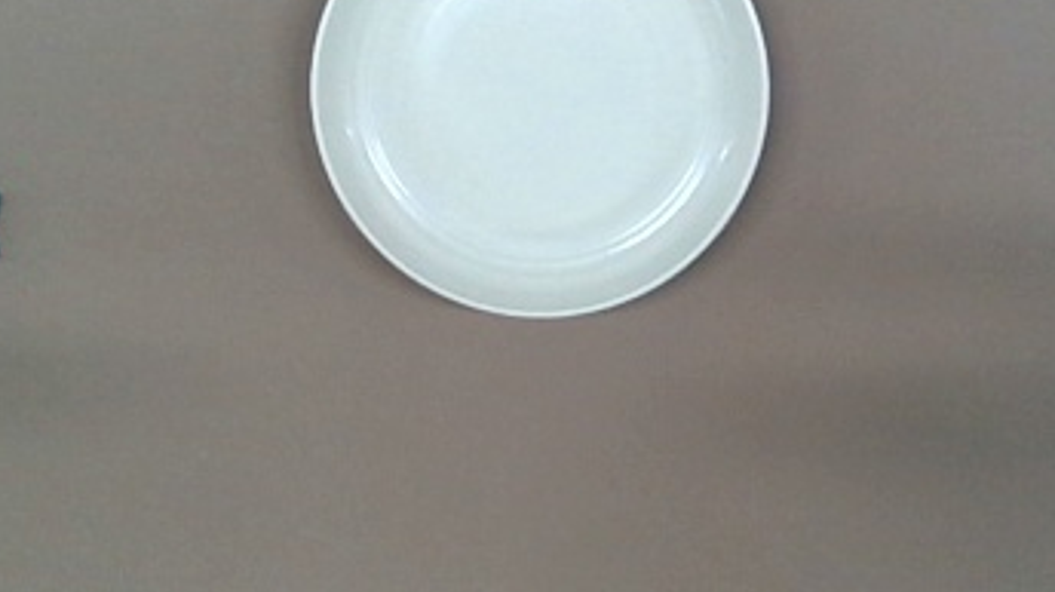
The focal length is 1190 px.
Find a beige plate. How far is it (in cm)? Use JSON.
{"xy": [541, 87], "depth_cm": 53.2}
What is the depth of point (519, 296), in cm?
53.9
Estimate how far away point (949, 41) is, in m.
0.535
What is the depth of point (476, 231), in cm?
54.2
